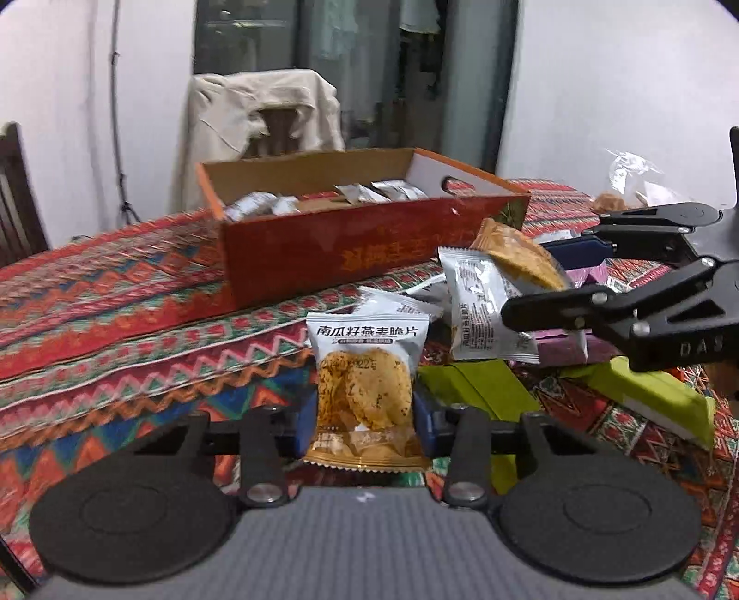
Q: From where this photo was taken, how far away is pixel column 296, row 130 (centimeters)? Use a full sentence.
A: The depth of pixel column 296, row 130 is 100.7 centimeters.
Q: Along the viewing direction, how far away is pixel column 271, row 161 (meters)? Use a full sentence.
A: Looking through the camera, pixel column 271, row 161 is about 0.403 meters away.
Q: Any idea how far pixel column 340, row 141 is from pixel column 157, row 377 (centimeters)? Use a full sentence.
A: The vector from pixel column 340, row 141 to pixel column 157, row 377 has a length of 109.5 centimeters.
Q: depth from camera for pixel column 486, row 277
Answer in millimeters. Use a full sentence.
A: From the lens, pixel column 486, row 277 is about 214 millimeters away.
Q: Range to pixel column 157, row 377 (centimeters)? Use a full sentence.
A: The estimated depth of pixel column 157, row 377 from the camera is 18.2 centimeters.
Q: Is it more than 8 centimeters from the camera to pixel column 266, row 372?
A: Yes
